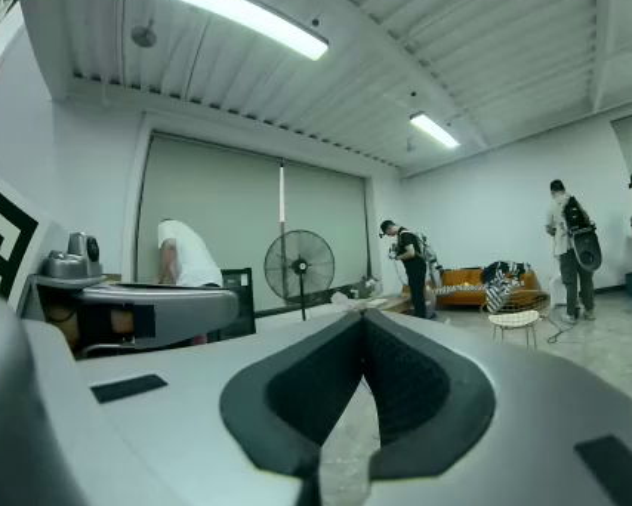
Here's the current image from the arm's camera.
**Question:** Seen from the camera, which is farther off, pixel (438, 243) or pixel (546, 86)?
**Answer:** pixel (438, 243)

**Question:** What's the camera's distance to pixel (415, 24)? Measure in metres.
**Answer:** 1.05 meters

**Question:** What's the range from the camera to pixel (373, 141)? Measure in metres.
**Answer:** 3.09 meters

